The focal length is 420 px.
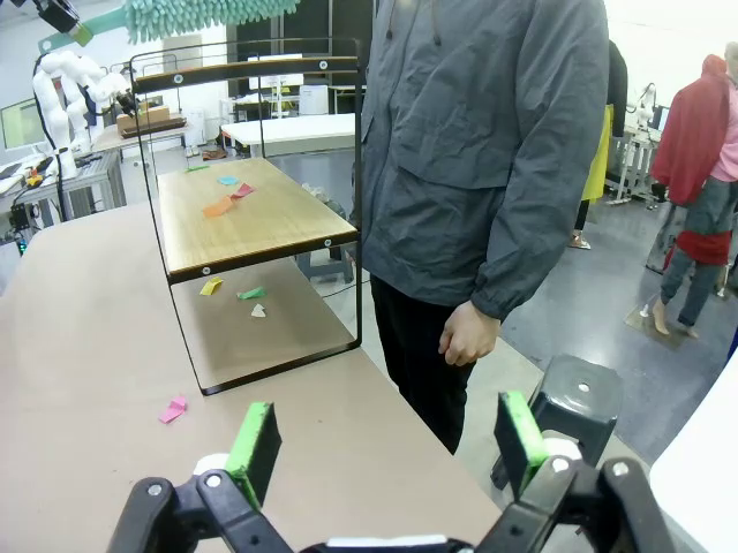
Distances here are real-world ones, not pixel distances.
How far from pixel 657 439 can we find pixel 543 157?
1418 mm

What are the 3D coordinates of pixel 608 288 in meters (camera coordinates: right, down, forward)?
(1.452, 0.015, 2.251)

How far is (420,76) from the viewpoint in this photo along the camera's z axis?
21.57 inches

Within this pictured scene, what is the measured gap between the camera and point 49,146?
2340mm

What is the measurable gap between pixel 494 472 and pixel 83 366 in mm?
1165

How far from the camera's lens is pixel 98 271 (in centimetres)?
69.2

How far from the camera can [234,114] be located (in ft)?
16.61

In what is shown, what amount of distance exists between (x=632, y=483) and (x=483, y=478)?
129.4 cm

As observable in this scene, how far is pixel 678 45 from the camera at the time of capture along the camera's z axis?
342.4 cm

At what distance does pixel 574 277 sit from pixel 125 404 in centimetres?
251.6

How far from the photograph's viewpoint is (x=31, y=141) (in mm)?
2356

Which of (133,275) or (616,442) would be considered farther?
(616,442)

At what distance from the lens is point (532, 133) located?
466mm

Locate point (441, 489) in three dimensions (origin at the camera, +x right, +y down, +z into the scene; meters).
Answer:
(0.067, 0.189, 0.353)

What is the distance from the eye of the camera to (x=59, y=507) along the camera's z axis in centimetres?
28.9

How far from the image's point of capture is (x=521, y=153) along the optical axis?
19.12 inches

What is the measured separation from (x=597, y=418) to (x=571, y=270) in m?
1.72

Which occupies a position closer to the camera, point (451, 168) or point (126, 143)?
point (451, 168)

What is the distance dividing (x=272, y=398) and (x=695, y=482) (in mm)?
492

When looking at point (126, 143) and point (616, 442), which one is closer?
point (616, 442)

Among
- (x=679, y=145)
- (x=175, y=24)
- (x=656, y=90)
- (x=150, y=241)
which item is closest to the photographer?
(x=175, y=24)

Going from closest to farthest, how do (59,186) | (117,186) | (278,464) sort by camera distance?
(278,464) < (59,186) < (117,186)

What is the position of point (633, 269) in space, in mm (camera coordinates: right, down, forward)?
(1828, -119, 2484)
